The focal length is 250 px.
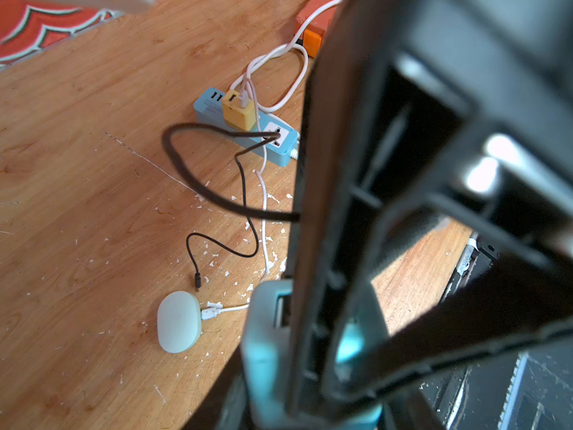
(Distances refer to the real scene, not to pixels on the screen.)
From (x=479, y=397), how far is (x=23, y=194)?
0.629m

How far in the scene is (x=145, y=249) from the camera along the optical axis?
0.341 m

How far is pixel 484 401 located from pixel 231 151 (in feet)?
1.532

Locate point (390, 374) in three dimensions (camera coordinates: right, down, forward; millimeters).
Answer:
(24, 34, 55)

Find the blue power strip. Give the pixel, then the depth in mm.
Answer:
(282, 154), 363 mm

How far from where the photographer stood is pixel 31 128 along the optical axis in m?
0.395

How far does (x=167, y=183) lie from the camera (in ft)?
1.227

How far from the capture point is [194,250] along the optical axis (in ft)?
1.125

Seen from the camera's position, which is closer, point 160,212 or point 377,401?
point 377,401

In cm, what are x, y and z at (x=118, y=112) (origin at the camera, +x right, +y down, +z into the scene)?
(-25.7, -14.9, 41.1)

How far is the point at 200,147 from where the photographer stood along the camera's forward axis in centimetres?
39.7

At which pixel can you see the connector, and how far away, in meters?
(210, 310), 0.310 meters

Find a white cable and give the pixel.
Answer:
(263, 205)

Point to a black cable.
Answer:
[243,190]

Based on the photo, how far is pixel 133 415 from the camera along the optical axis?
0.929 feet

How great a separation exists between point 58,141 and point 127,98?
0.358 feet

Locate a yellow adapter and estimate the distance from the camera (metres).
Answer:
(239,112), 0.333 metres

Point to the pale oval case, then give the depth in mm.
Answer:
[178,321], 290 mm

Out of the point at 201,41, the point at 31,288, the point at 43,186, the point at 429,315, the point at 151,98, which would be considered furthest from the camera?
the point at 201,41

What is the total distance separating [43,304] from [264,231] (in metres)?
0.255

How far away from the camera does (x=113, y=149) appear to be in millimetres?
389

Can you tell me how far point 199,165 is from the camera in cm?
38.6

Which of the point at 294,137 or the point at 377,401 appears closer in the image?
the point at 377,401
